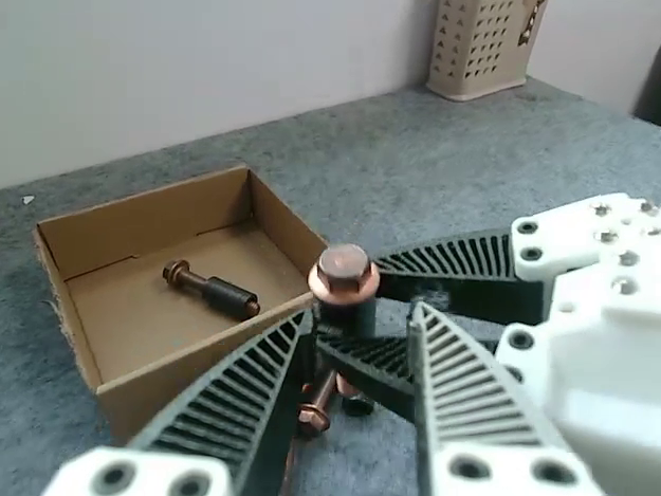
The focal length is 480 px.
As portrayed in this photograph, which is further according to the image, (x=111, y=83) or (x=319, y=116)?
(x=319, y=116)

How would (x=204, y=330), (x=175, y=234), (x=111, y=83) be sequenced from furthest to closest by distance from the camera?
(x=111, y=83), (x=175, y=234), (x=204, y=330)

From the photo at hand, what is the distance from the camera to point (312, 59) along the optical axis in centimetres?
54.5

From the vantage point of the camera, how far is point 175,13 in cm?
43.1

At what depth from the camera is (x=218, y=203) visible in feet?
1.24

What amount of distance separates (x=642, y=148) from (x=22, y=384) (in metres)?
0.63

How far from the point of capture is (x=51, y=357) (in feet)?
0.96

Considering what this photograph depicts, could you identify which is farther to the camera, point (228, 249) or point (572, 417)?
point (228, 249)

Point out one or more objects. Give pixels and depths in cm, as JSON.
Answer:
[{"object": "cardboard box", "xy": [150, 381], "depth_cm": 22.9}, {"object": "black sleeve", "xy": [349, 318], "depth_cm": 14.9}, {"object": "beige perforated container", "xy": [483, 43], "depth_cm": 59.1}, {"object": "upright copper-headed bolt", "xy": [345, 275], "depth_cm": 14.3}]

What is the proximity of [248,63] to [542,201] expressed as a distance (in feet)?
1.07

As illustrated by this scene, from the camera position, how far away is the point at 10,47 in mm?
371

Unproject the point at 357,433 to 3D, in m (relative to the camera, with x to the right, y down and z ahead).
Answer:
(0.015, 0.102, 0.264)

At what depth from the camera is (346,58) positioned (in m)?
0.57

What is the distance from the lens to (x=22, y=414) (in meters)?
0.26

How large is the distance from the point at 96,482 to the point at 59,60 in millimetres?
423

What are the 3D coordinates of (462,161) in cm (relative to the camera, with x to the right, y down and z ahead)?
(14.1, -9.2, 50.9)

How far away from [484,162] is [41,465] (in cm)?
45.8

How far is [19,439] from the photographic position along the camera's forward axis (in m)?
0.25
